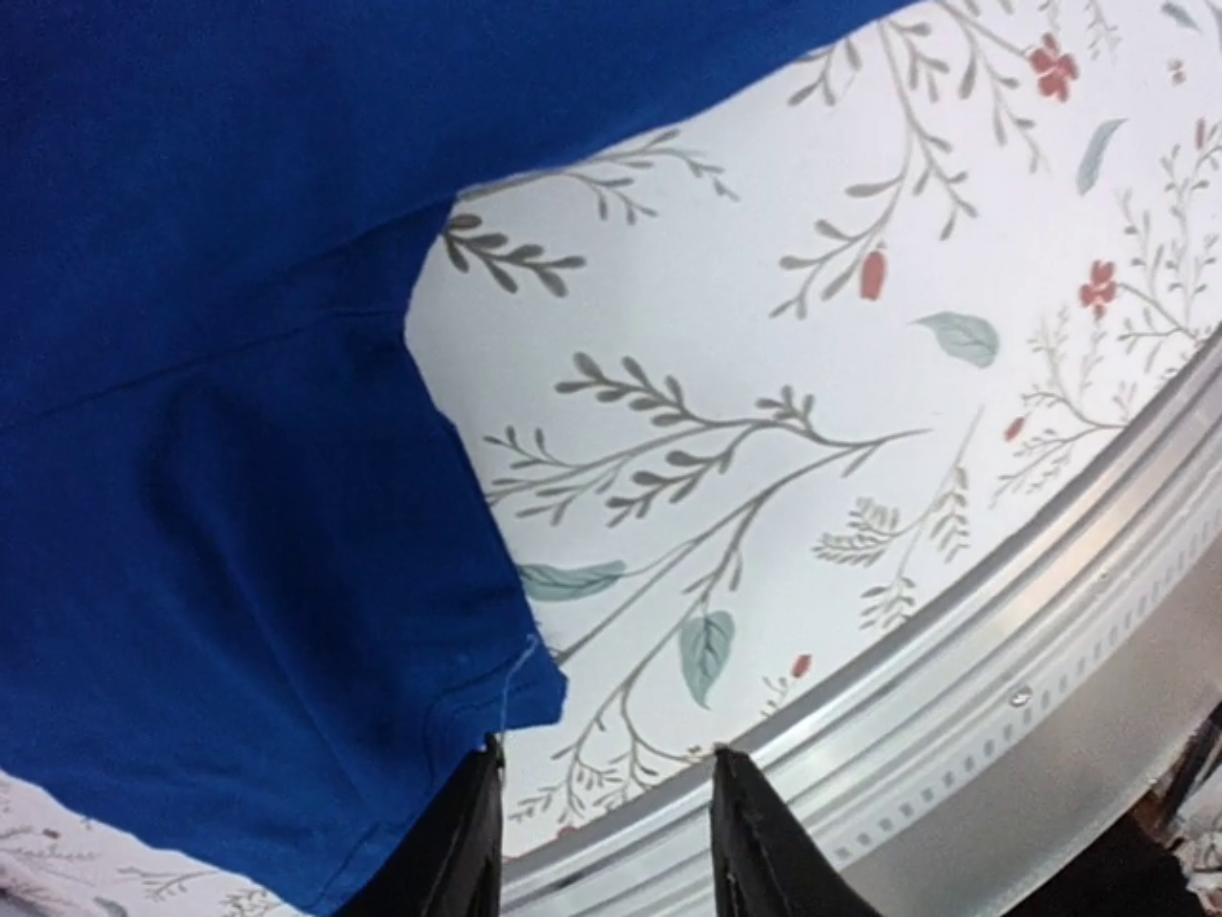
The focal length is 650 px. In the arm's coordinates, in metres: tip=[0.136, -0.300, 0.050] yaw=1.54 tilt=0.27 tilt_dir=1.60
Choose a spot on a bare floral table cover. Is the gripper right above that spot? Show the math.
Bare floral table cover: at (766, 362)
Spot straight below the gripper: (547, 604)
Offset right in the image ≈ 0.045 m
Offset up in the image ≈ 0.049 m
Image right, in the arm's axes = (cos(yaw), sin(yaw)) = (cos(1.54), sin(1.54)) = (0.031, 1.000)
Image up, in the arm's axes = (-sin(yaw), cos(yaw)) = (-1.000, 0.031)
Move = offset right × image right + offset up × image up = 0.045 × (0.031, 1.000) + 0.049 × (-1.000, 0.031) = (-0.048, 0.047) m
Target = tip + move = (0.136, -0.300) + (-0.048, 0.047) = (0.088, -0.253) m
Length of the move = √((-0.048)² + 0.047²) = 0.067 m
Lined up (within 0.02 m)? 0.067 ≥ 0.02, so no
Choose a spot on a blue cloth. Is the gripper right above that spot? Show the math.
Blue cloth: at (264, 616)
Spot straight below the gripper: (547, 604)
Offset right in the image ≈ -0.058 m
Offset up in the image ≈ 0.009 m
Image right, in the arm's axes = (cos(yaw), sin(yaw)) = (cos(1.54), sin(1.54)) = (0.031, 1.000)
Image up, in the arm's axes = (-sin(yaw), cos(yaw)) = (-1.000, 0.031)
Move = offset right × image right + offset up × image up = -0.058 × (0.031, 1.000) + 0.009 × (-1.000, 0.031) = (-0.011, -0.058) m
Target = tip + move = (0.136, -0.300) + (-0.011, -0.058) = (0.125, -0.358) m
Length of the move = √((-0.011)² + (-0.058)²) = 0.059 m
Lined up (within 0.02 m)? 0.059 ≥ 0.02, so no
